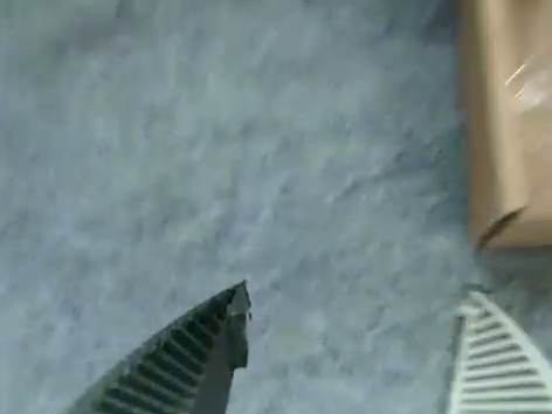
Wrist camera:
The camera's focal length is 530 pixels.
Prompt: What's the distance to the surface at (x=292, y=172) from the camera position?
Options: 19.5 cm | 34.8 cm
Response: 19.5 cm

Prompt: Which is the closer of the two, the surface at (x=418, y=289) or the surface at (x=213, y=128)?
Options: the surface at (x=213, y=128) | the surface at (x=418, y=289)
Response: the surface at (x=418, y=289)

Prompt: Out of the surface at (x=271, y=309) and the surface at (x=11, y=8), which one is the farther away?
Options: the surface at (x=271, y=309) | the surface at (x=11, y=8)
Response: the surface at (x=11, y=8)

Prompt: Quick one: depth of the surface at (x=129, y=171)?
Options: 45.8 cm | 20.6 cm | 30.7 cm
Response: 20.6 cm

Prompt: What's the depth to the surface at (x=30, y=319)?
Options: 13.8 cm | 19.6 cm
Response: 19.6 cm

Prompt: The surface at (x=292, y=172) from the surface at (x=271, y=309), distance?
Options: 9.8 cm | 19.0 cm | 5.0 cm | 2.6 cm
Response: 5.0 cm

